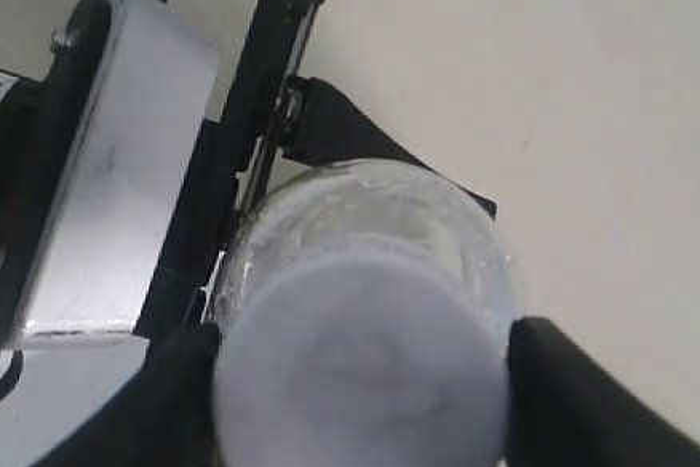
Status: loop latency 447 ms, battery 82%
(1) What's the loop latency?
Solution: The loop latency is 447 ms.
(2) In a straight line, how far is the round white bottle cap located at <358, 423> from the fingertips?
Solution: Around 16 mm to the round white bottle cap located at <358, 423>.
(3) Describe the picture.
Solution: A close-up from a gripper camera shows a clear container with a round white top between dark fingers, beside a silver and black device on a pale surface.
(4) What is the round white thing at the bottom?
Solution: A cap or lid
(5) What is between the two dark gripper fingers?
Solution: A clear container with a white lid
